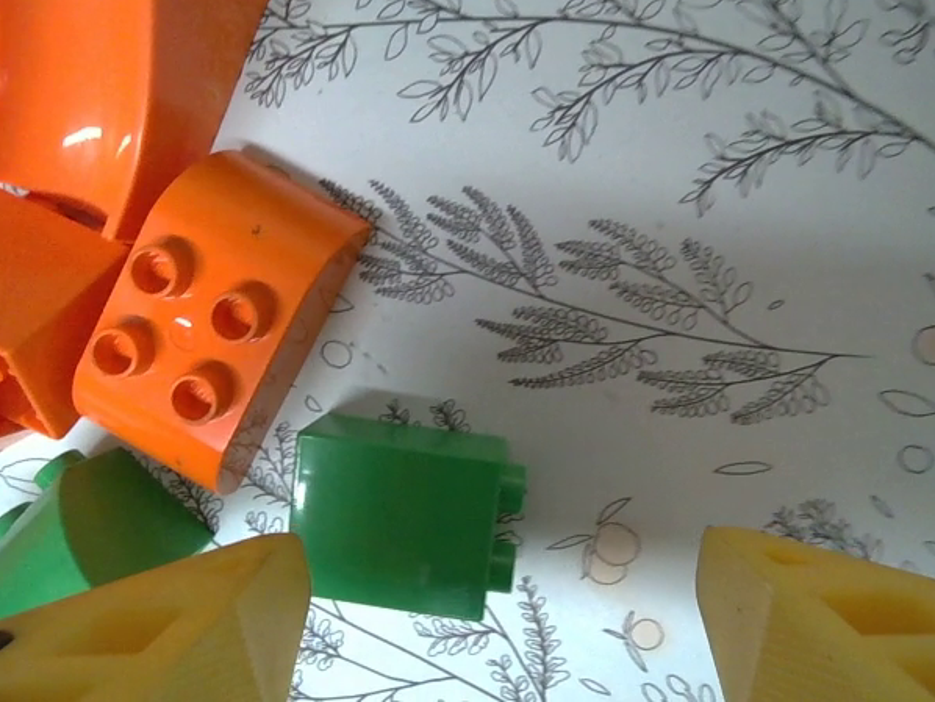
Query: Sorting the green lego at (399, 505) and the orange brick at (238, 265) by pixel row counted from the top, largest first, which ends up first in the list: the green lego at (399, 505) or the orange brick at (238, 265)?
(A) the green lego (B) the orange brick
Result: A
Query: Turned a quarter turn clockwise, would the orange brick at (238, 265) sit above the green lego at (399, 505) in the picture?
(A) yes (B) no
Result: A
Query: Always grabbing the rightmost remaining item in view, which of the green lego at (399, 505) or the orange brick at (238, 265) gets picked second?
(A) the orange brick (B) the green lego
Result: A
